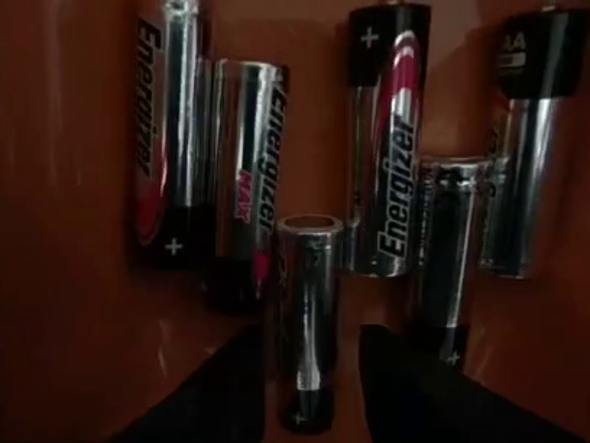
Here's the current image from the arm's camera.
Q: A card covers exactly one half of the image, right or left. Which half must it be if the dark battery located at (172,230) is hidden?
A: Left.
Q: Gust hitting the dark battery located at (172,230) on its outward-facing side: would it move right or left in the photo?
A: Right.
